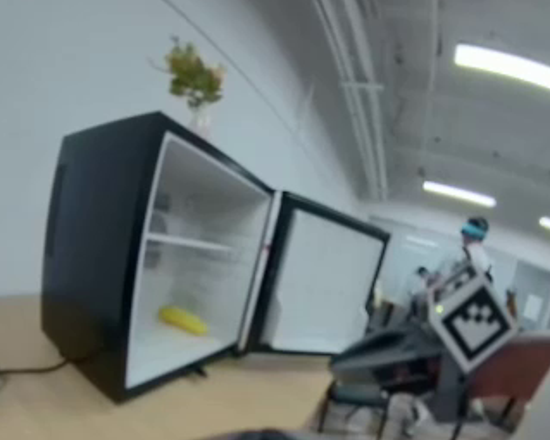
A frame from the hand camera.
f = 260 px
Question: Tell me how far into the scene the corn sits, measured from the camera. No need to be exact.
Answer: 62 cm.

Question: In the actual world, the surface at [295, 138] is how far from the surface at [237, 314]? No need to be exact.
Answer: 221 cm.

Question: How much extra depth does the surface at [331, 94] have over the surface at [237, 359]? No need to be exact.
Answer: 271 cm.

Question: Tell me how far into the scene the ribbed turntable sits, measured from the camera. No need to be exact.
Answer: Can't see any ribbed turntable.

